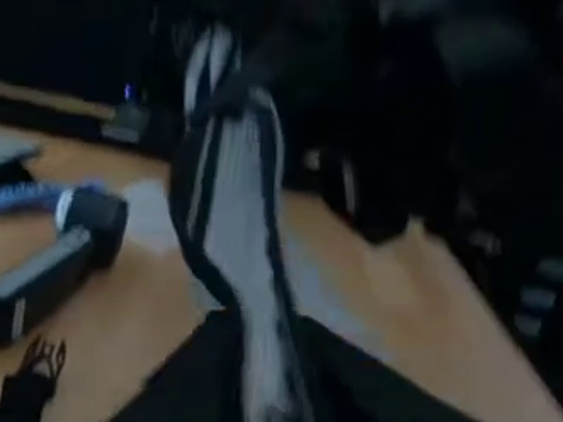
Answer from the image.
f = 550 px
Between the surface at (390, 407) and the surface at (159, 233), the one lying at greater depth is the surface at (159, 233).
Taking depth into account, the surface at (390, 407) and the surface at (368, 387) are 0.006 m apart.
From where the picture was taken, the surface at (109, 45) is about 1.261 m away.
